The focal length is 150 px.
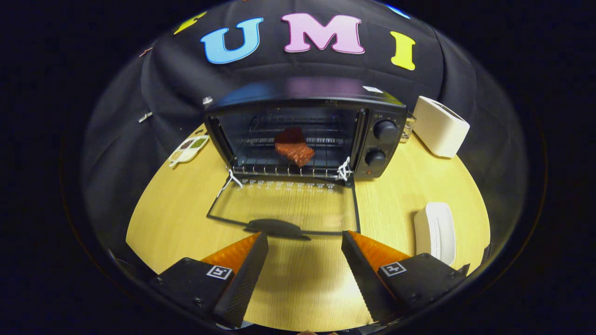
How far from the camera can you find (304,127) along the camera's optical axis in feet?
1.33

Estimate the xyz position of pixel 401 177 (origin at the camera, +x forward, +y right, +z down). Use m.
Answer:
(0.304, 0.231, 0.011)

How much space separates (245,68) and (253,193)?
0.64 m

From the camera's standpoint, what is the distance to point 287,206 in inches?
10.82

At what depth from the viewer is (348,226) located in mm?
238

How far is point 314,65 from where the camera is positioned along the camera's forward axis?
0.50m

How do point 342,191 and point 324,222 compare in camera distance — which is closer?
point 324,222

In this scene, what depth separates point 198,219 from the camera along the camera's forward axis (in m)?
0.26

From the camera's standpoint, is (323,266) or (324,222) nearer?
(323,266)

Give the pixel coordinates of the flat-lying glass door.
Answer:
(286, 204)

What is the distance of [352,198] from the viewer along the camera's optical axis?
278 millimetres

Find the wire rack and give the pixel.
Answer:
[284, 163]

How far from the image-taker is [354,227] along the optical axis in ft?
0.77

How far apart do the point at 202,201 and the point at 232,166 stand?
12.2 centimetres

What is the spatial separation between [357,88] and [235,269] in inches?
12.29

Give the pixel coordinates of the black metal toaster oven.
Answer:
(305, 135)

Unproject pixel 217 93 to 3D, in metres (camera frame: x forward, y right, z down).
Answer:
(0.554, -0.413, -0.448)

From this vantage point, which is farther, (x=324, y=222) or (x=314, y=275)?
(x=324, y=222)

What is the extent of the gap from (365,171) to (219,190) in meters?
0.31

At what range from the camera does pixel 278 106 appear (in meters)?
0.18
